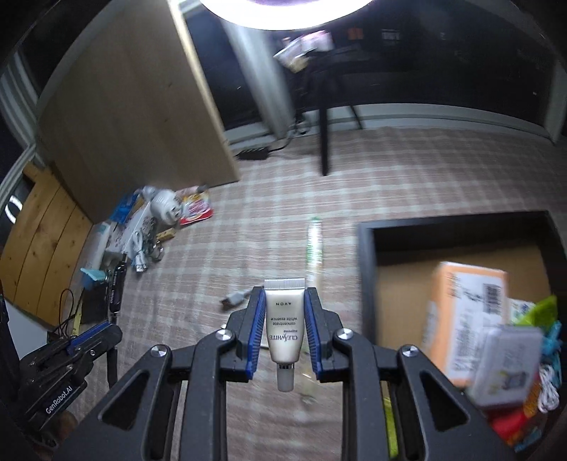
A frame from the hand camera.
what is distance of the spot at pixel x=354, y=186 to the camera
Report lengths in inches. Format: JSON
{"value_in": 11.6}
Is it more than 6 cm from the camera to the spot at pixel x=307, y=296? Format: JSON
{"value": true}
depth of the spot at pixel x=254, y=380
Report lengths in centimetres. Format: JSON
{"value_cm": 19.3}
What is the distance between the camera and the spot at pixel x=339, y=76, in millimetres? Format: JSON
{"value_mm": 329}
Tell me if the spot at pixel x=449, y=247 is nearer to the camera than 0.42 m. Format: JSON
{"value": true}
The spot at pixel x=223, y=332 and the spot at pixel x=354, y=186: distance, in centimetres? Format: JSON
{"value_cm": 27.1}
